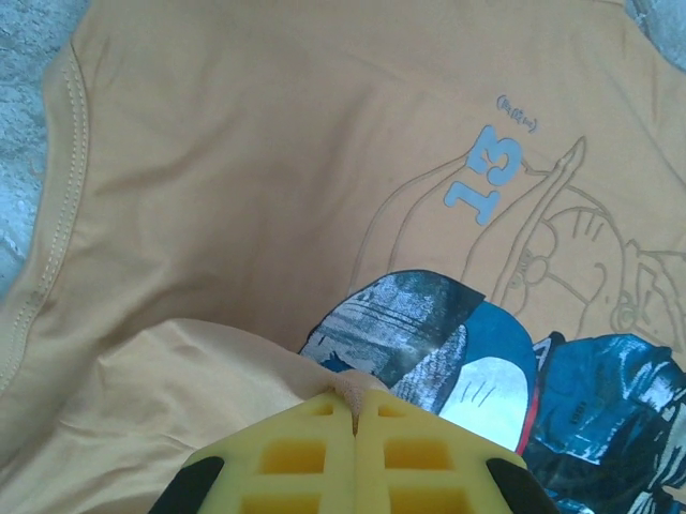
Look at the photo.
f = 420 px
Question: Is the tan cloth near (355,394) further back in the scene than the spot at (640,189)? Yes or no?
Answer: no

Question: The spot at (101,252) closer than the spot at (470,337)? Yes or no?
Answer: yes

Question: How far from the camera would you say the spot at (397,470) is? Reply in plain English.
Answer: 6.1 centimetres or so.

Question: Can you tell how far the spot at (136,366) is from the camera? Reply in plain English.
Answer: Roughly 18.4 centimetres.

Question: What distance is there between the tan cloth near (355,394) and the spot at (224,23)? Reply in plain English.
Answer: I get 15.6 centimetres.

